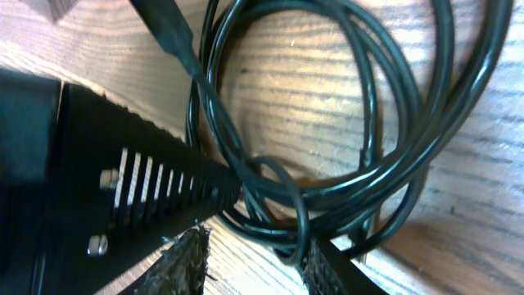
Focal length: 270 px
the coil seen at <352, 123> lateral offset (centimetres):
right 4
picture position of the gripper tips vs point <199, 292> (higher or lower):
higher
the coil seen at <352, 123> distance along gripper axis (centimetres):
3
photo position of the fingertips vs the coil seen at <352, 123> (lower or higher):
lower
